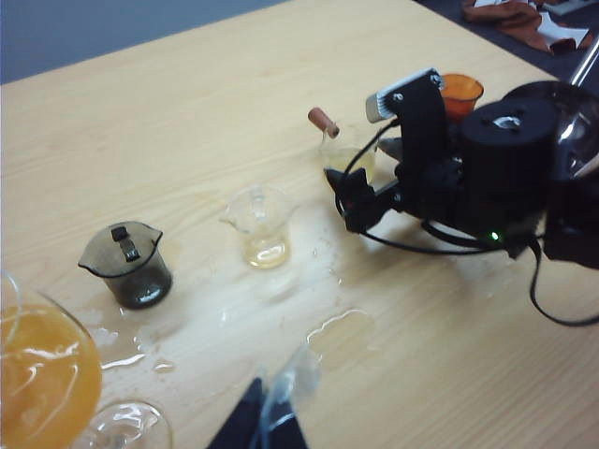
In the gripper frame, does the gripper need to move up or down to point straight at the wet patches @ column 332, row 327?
Down.
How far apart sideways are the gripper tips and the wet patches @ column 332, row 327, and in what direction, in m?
Right by 0.029 m.
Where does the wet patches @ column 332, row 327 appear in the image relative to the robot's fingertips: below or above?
Above.
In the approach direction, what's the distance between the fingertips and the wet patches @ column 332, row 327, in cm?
About 21.9 cm.
